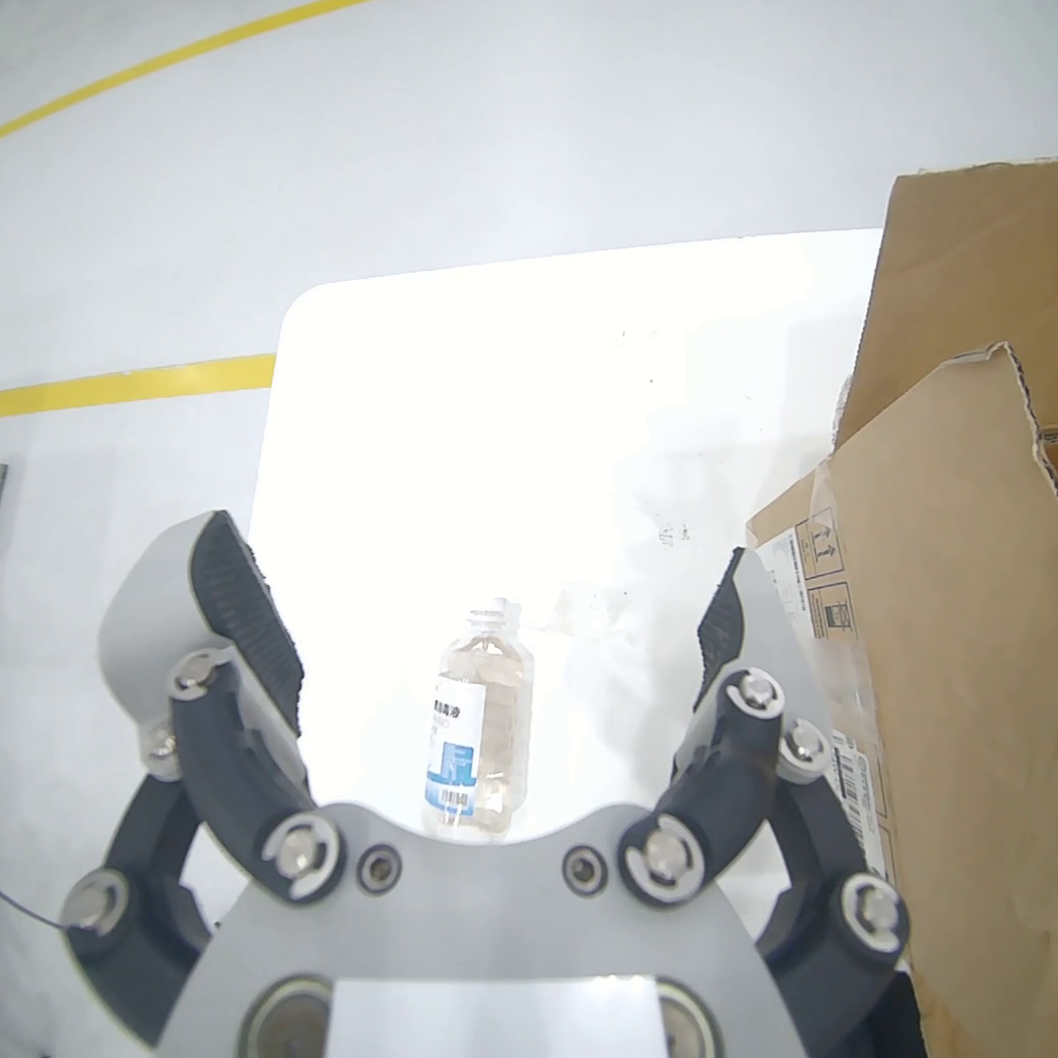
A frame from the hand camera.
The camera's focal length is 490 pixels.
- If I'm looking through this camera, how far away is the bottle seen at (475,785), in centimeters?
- 33.8 centimeters.
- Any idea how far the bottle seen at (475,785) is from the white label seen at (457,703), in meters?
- 0.057 meters.
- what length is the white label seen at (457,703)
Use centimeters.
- 9.1 centimeters.
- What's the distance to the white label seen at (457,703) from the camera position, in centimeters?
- 35.3 centimeters.
